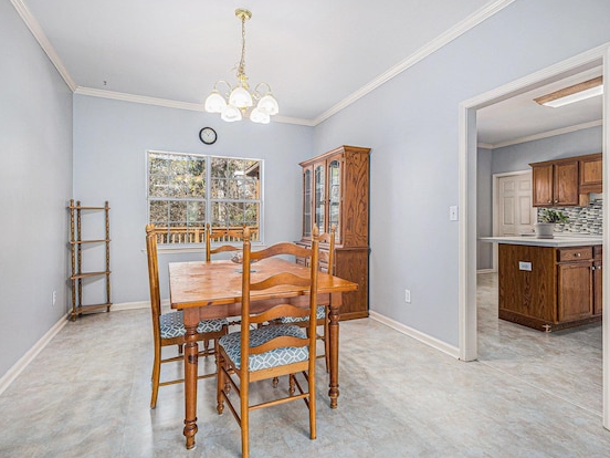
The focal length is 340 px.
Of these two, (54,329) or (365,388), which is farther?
(54,329)

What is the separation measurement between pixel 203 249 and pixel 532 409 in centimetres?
395

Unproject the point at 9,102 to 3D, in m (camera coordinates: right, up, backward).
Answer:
(-2.02, 0.87, -2.45)

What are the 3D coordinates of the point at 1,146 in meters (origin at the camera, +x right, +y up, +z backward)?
(-1.97, 0.54, -2.34)

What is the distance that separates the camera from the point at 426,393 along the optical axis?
217cm

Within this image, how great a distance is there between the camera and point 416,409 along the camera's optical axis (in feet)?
6.49

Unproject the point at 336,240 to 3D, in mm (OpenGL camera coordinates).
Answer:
(370, -134, -3921)

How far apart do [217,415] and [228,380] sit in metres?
0.22

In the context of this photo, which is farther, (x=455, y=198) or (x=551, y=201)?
(x=551, y=201)

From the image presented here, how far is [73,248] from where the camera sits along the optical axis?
4061mm

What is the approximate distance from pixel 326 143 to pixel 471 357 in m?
3.40

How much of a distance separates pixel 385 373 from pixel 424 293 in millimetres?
939

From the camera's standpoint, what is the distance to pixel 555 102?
3.61 m

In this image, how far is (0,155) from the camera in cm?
232

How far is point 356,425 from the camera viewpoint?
72.6 inches

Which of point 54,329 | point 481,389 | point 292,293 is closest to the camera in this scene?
point 292,293

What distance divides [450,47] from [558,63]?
101 cm

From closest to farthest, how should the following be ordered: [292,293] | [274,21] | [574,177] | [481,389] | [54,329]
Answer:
[292,293] → [481,389] → [274,21] → [54,329] → [574,177]

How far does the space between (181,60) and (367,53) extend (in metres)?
1.81

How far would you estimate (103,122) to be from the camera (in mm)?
4289

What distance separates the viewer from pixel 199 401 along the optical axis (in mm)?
2155

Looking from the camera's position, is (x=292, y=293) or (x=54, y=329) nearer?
(x=292, y=293)

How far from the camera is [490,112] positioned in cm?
442
